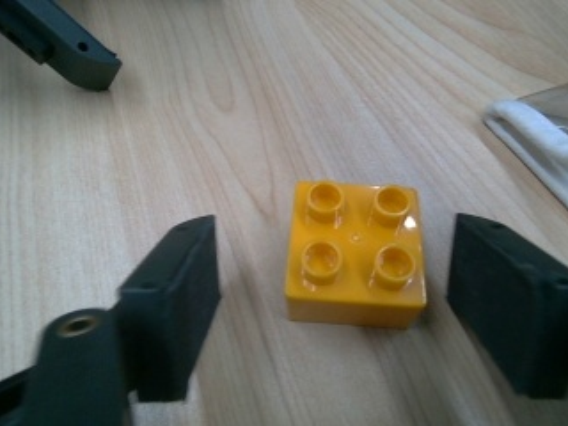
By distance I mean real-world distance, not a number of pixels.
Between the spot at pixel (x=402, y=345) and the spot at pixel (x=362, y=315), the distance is 0.016 m.
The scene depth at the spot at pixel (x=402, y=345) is 0.097 m.
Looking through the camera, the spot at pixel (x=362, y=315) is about 0.092 m away.
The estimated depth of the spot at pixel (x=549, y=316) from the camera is 0.060 m.
